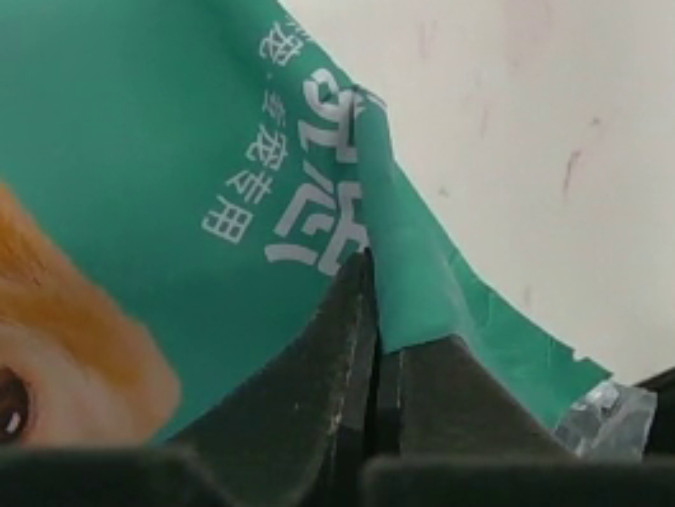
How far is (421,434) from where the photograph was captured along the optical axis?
0.085m

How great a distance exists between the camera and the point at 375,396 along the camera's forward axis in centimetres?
9.7

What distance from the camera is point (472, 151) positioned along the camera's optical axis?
562 mm

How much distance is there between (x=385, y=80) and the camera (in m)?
0.524

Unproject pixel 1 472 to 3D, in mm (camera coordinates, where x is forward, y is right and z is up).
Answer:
(36, -11, -7)

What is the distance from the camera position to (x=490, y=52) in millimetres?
557

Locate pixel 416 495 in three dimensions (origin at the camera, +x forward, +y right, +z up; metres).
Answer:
(0.034, 0.003, -0.008)

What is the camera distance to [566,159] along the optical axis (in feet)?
1.976

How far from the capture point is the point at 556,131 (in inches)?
23.41

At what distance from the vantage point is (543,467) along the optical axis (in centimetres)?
3.4

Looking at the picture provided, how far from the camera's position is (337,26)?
50.4 cm
